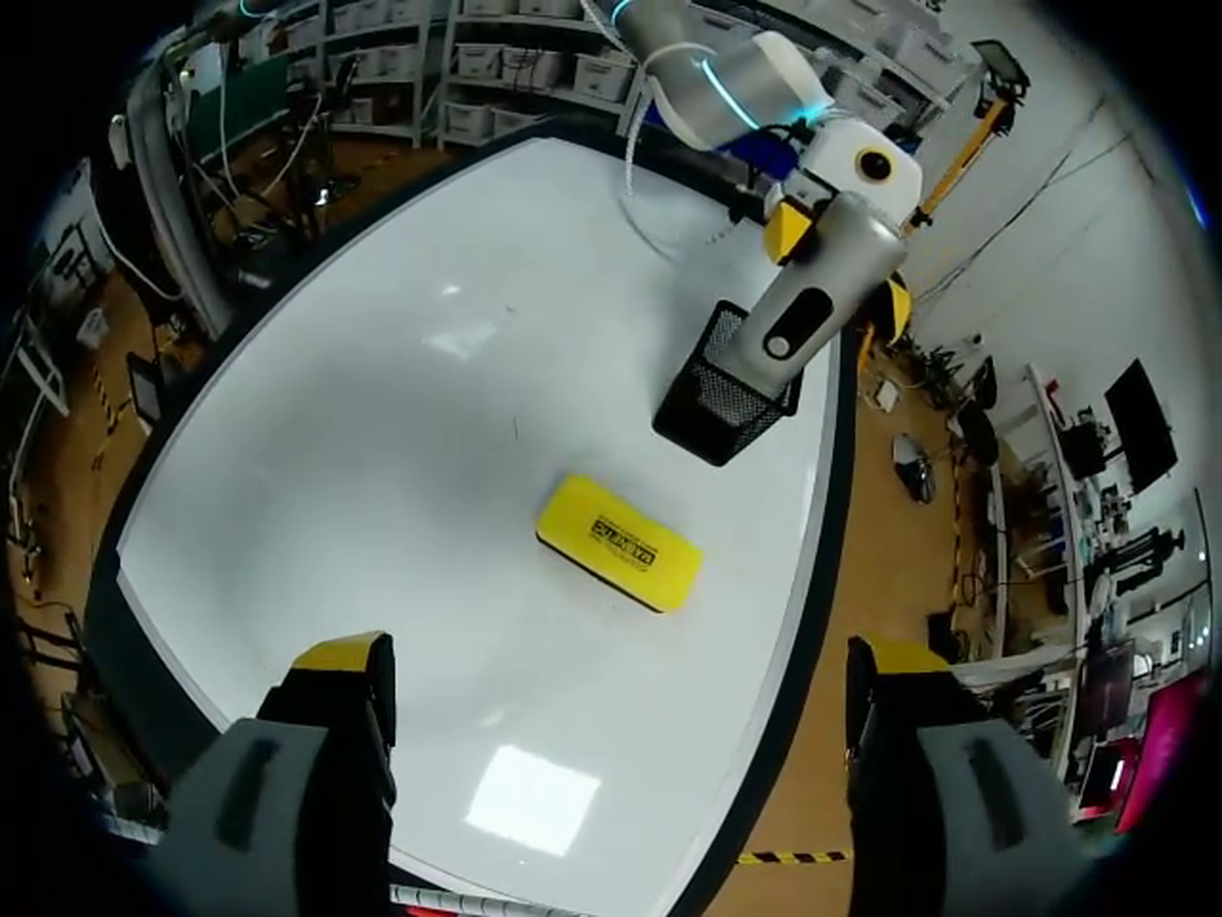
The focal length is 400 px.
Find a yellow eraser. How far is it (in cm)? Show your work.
Position in the image: (587, 524)
Edges: (549, 499), (689, 589)
Apparent size = sqrt((689 - 549)**2 + (589 - 499)**2) = 166 px
Actual size ~ 11.0 cm
Depth = focal length * actual size / apparent size = 400 * 11.0 / 166 = 26.5 cm
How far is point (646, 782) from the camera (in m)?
0.217
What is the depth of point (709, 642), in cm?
27.1
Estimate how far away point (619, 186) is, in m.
0.499
